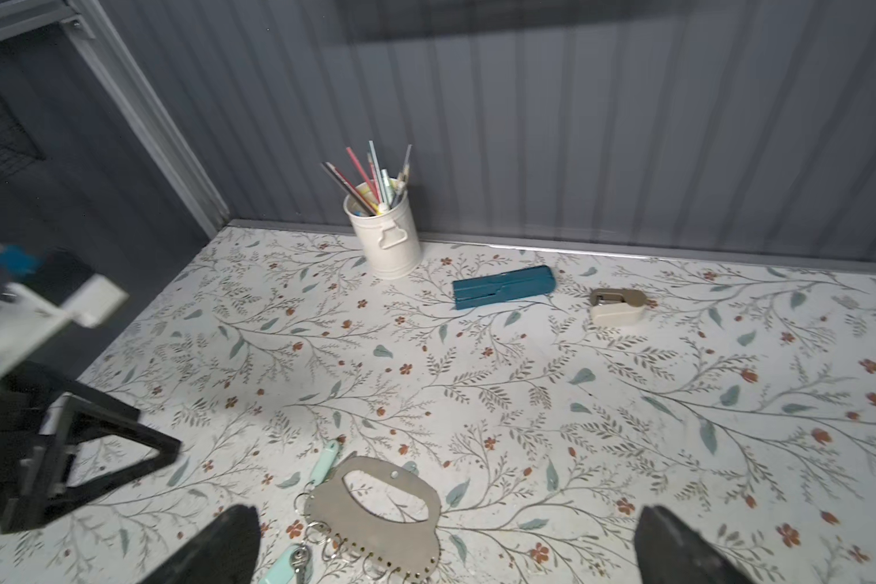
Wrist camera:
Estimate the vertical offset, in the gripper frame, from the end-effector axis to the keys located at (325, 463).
down by 25.7 cm
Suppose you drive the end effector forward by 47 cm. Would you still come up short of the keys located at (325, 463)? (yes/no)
no
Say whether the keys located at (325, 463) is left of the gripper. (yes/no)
yes
